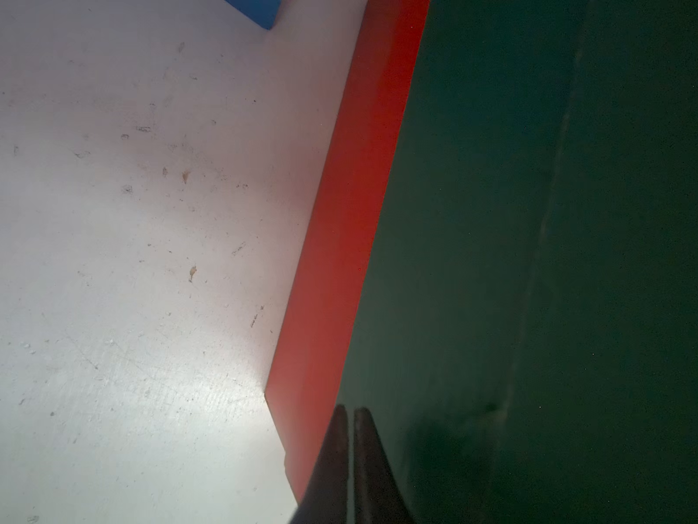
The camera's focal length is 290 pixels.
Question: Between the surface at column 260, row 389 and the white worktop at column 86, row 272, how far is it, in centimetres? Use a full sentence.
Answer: Between the white worktop at column 86, row 272 and the surface at column 260, row 389, the distance is 14.1 centimetres.

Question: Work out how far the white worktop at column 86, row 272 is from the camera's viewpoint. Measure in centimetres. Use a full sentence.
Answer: Looking through the camera, the white worktop at column 86, row 272 is about 18.1 centimetres away.

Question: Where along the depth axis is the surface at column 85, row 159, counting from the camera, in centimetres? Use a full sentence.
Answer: From the lens, the surface at column 85, row 159 is about 17.6 centimetres away.

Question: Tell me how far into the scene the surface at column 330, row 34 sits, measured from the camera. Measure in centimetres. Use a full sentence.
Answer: The surface at column 330, row 34 lies at roughly 23.9 centimetres from the camera.

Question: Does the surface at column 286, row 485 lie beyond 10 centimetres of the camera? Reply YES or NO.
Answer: YES.

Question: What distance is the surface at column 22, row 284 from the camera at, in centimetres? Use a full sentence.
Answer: Seen from the camera, the surface at column 22, row 284 lies at a depth of 16.8 centimetres.

